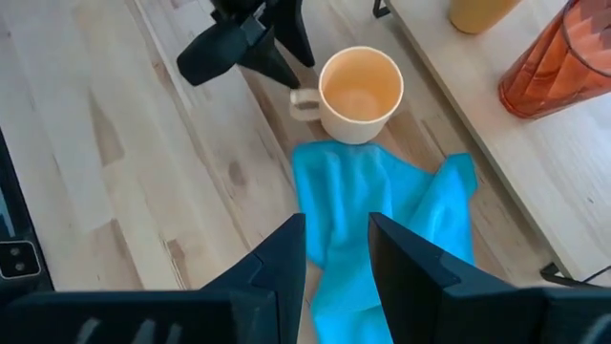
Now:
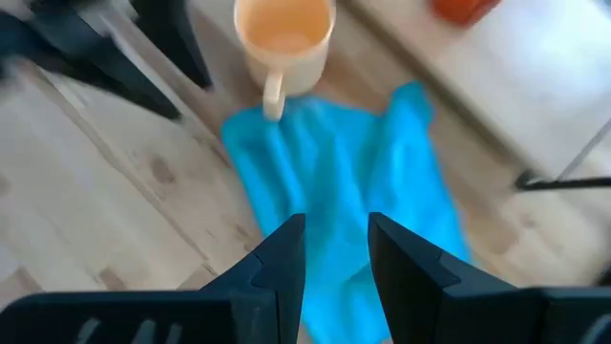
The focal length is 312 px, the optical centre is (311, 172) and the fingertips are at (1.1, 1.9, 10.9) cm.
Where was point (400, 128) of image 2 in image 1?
[445, 190]
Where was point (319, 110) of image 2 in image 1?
[377, 156]
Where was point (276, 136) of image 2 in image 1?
[336, 171]
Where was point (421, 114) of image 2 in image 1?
[466, 183]
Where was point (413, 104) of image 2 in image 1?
[461, 172]
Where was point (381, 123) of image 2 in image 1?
[430, 181]
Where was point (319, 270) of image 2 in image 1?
[344, 297]
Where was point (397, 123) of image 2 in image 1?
[444, 185]
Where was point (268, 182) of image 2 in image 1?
[320, 206]
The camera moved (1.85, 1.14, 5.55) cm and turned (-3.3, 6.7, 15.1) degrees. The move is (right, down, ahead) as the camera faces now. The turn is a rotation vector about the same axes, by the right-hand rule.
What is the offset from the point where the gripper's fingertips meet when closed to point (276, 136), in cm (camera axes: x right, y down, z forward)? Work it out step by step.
Same point in image 1: (336, 171)
Lens distortion: small
Corrected for the turn = (336, 171) rotated by (3.3, -6.7, -15.1) degrees = (296, 152)
Disparity in x = 296 - 276 = 20 px
Pixels from centre = 296 - 311 = -15 px
Depth = (focal length * move right - pixels from centre * move ahead) / disparity = (312 * 1.85 - (-15) * 5.55) / 20 = (577.2 - (-83.25)) / 20 = 660.45 / 20 = 33.0 cm
Right of the camera = (x - centre x) * depth / focal length = (276 - 311) * 33.0 / 312 = -3.7 cm
Down from the camera = (y - centre y) * depth / focal length = (136 - 172) * 33.0 / 312 = -3.8 cm
Offset = (right, down, depth) - fingertips = (-3.7, -3.8, 33.0) - (1.1, 1.9, 10.9) = (-4.8, -5.7, 22.1) cm
Would the fingertips close on that exact spot? no
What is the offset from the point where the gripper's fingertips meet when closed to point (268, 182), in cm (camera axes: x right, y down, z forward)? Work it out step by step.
Same point in image 1: (320, 206)
Lens distortion: small
Corrected for the turn = (320, 206) rotated by (3.3, -6.7, -15.1) degrees = (290, 189)
Disparity in x = 290 - 268 = 22 px
Pixels from centre = 290 - 311 = -21 px
Depth = (focal length * move right - pixels from centre * move ahead) / disparity = (312 * 1.85 - (-21) * 5.55) / 22 = (577.2 - (-116.55)) / 22 = 693.75 / 22 = 31.5 cm
Right of the camera = (x - centre x) * depth / focal length = (268 - 311) * 31.5 / 312 = -4.3 cm
Down from the camera = (y - centre y) * depth / focal length = (182 - 172) * 31.5 / 312 = 1.0 cm
Offset = (right, down, depth) - fingertips = (-4.3, 1.0, 31.5) - (1.1, 1.9, 10.9) = (-5.4, -0.9, 20.6) cm
Would the fingertips close on that exact spot? no
